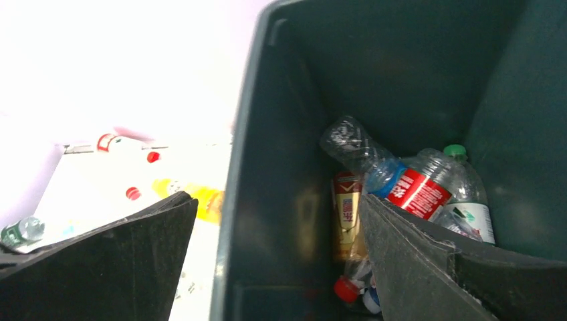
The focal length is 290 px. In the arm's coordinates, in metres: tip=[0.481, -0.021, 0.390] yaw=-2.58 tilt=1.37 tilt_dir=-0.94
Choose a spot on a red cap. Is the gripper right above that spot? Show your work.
Red cap: pixel (347, 290)
Spot straight below the gripper: (348, 268)
Offset right in the picture ≈ -0.004 m
Offset up in the picture ≈ -0.029 m
Picture right, in the arm's axes = (cos(yaw), sin(yaw)) = (cos(-2.58), sin(-2.58)) = (-0.846, -0.533)
Picture up, in the arm's axes = (-sin(yaw), cos(yaw)) = (0.533, -0.846)
Move = offset right * picture right + offset up * picture up = -0.004 * (-0.846, -0.533) + (-0.029) * (0.533, -0.846) = (-0.012, 0.027) m
Target = tip + move = (0.481, -0.021) + (-0.012, 0.027) = (0.469, 0.006) m
Distance to move = sqrt((-0.012)^2 + 0.027^2) = 0.030 m
Lined up (within 0.02 m)? 0.030 >= 0.02, so no
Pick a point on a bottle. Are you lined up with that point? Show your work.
Bottle: pixel (347, 143)
Spot straight below the gripper: (348, 268)
Offset right in the picture ≈ 0.024 m
Offset up in the picture ≈ 0.153 m
Picture right, in the arm's axes = (cos(yaw), sin(yaw)) = (cos(-2.58), sin(-2.58)) = (-0.846, -0.533)
Picture up, in the arm's axes = (-sin(yaw), cos(yaw)) = (0.533, -0.846)
Move = offset right * picture right + offset up * picture up = 0.024 * (-0.846, -0.533) + 0.153 * (0.533, -0.846) = (0.061, -0.142) m
Target = tip + move = (0.481, -0.021) + (0.061, -0.142) = (0.542, -0.163) m
Distance to move = sqrt(0.061^2 + (-0.142)^2) = 0.155 m
Lined up (within 0.02 m)? 0.155 >= 0.02, so no
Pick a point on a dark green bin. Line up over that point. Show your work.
Dark green bin: pixel (443, 69)
Spot straight below the gripper: (348, 268)
Offset right in the picture ≈ 0.146 m
Offset up in the picture ≈ 0.191 m
Picture right, in the arm's axes = (cos(yaw), sin(yaw)) = (cos(-2.58), sin(-2.58)) = (-0.846, -0.533)
Picture up, in the arm's axes = (-sin(yaw), cos(yaw)) = (0.533, -0.846)
Move = offset right * picture right + offset up * picture up = 0.146 * (-0.846, -0.533) + 0.191 * (0.533, -0.846) = (-0.022, -0.239) m
Target = tip + move = (0.481, -0.021) + (-0.022, -0.239) = (0.459, -0.260) m
Distance to move = sqrt((-0.022)^2 + (-0.239)^2) = 0.240 m
Lined up to begin with (within 0.02 m)? 0.240 >= 0.02, so no
